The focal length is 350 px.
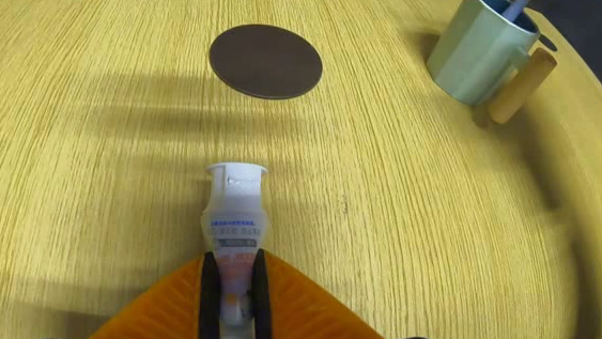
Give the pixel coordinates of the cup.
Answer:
[479,45]

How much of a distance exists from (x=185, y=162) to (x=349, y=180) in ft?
0.36

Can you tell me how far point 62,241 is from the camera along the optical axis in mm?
156

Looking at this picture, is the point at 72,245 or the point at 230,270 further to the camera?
the point at 72,245

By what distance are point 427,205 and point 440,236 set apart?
2.8 cm

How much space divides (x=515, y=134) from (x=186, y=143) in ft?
1.08

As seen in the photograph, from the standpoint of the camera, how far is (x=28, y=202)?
0.16 m

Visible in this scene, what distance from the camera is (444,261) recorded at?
0.731 feet

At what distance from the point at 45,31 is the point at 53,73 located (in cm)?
7.2

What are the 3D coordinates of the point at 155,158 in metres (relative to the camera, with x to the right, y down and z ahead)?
(-0.089, -0.006, 0.197)

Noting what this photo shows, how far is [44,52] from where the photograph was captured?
211 millimetres

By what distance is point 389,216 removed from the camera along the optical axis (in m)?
0.23

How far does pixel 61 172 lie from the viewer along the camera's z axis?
173 millimetres

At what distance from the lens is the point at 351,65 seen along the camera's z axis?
0.969ft

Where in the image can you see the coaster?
(265, 62)

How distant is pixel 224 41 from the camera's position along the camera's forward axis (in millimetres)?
266

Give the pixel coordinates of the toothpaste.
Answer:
(233, 226)

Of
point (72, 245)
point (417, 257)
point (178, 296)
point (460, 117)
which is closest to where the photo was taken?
point (178, 296)

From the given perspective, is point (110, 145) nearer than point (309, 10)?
Yes

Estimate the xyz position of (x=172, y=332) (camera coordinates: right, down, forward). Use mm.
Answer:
(-31, 50, 77)
